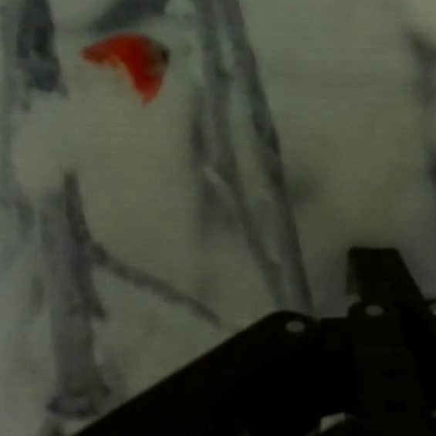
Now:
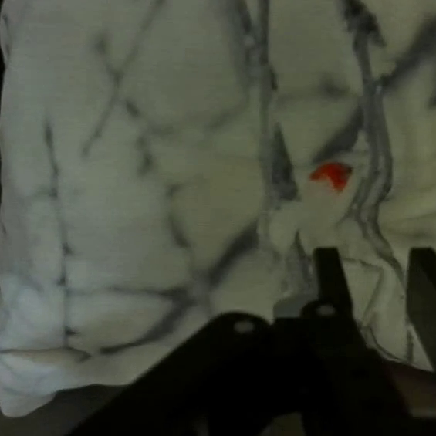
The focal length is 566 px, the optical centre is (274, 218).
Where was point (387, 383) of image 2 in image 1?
on the gripper
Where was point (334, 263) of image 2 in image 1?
on the gripper
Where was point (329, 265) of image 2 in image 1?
on the gripper
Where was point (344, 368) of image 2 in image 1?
on the gripper
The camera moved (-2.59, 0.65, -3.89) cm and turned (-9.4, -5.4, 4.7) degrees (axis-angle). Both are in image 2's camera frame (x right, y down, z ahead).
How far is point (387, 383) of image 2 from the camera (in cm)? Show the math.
In image 1: it moves with the camera, so can't triangulate
Depth ≈ 9.5 cm
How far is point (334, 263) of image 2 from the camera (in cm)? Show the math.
In image 1: it moves with the camera, so can't triangulate
Depth ≈ 15.7 cm
